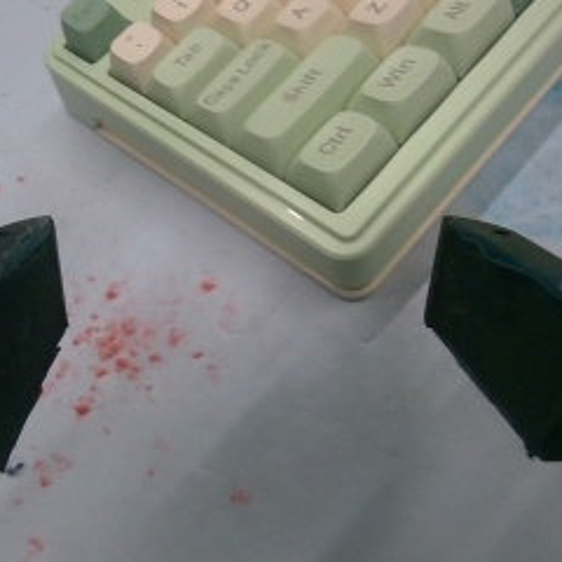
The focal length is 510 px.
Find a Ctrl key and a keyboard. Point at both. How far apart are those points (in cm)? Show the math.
Ctrl key: pixel (352, 146), depth ≈ 11.8 cm
Keyboard: pixel (321, 111), depth ≈ 12.7 cm
Offset across the image ≈ 1.3 cm
Depth offset = 12.7 − 11.8 = 0.9 cm
Distance = √(offset across the image² + depth offset²) = √(1.3² + 0.9²) = 1.6 cm
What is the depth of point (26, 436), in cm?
14.7
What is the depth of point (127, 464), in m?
0.133
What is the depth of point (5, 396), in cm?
7.9
